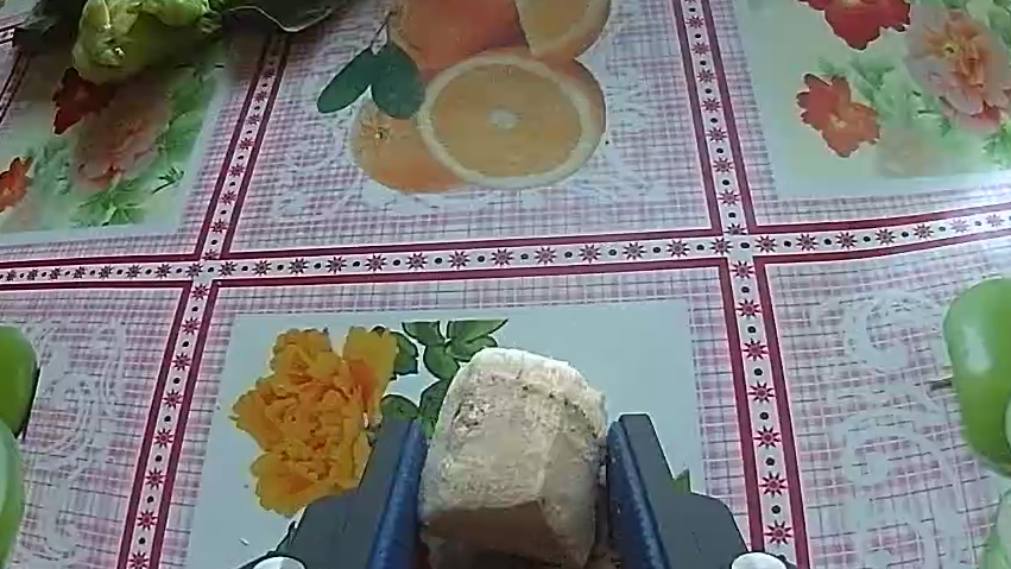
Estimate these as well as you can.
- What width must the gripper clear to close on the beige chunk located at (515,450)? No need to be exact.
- 27 mm
